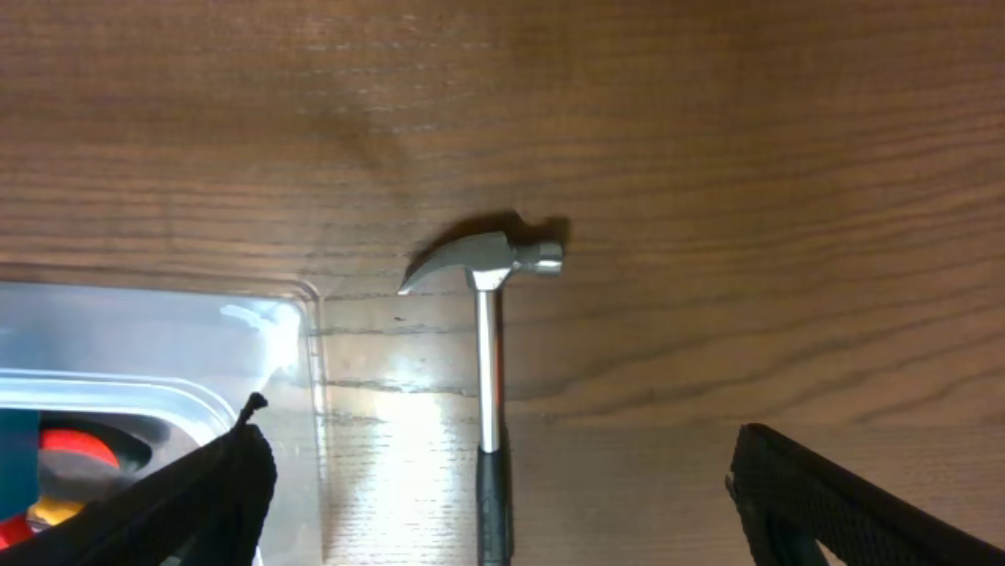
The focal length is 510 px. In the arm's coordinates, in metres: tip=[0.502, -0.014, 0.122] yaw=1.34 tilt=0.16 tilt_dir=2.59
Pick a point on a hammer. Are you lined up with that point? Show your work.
Hammer: at (490, 258)
Going straight down, the gripper lands at: (485, 288)
Gap right in the picture: about 0.001 m
Gap up in the picture: about 0.013 m
Picture right, in the arm's axes = (cos(yaw), sin(yaw)) = (cos(1.34), sin(1.34)) = (0.229, 0.973)
Picture up, in the arm's axes = (-sin(yaw), cos(yaw)) = (-0.973, 0.229)
Move = gap right * picture right + gap up * picture up = 0.001 * (0.229, 0.973) + 0.013 * (-0.973, 0.229) = (-0.012, 0.004) m
Goal = tip + move = (0.502, -0.014) + (-0.012, 0.004) = (0.490, -0.010) m
Distance to move = sqrt((-0.012)^2 + 0.004^2) = 0.013 m
Lined up (within 0.02 m)? 0.013 < 0.02, so yes
